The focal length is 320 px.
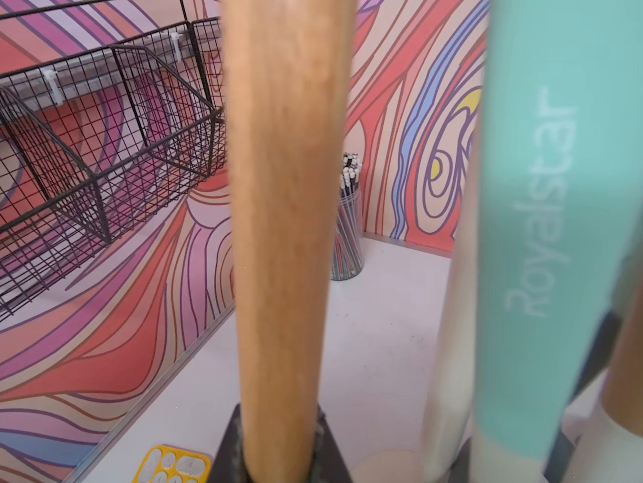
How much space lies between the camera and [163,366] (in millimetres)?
492

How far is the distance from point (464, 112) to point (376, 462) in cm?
44.6

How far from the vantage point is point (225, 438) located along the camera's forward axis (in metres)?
0.075

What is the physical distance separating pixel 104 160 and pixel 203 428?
1.096 ft

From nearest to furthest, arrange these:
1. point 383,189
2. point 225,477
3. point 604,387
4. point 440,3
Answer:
point 225,477, point 604,387, point 440,3, point 383,189

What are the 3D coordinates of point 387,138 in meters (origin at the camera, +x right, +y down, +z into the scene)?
(0.108, -0.167, 0.573)

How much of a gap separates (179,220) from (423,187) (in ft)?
1.365

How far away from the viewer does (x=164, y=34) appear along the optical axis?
1.164 feet

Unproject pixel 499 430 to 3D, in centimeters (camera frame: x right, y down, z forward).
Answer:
(3.6, 3.6, 7.3)

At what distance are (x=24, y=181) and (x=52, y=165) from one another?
2.8 centimetres

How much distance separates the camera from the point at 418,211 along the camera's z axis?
0.616 metres

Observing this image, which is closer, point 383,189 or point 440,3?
point 440,3

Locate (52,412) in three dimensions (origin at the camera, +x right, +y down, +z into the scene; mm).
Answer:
(-339, 202, 358)

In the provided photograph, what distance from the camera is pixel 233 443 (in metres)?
0.074

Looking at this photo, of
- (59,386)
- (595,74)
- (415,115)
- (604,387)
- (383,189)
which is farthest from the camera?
(383,189)

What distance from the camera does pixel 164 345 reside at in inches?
19.18

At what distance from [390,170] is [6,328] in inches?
23.15

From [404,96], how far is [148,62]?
0.374 metres

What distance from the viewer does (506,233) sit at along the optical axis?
0.176 ft

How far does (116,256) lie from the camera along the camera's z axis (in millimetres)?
393

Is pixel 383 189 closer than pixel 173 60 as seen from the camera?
No

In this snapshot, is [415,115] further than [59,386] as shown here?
Yes

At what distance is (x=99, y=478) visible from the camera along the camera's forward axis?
1.131 feet
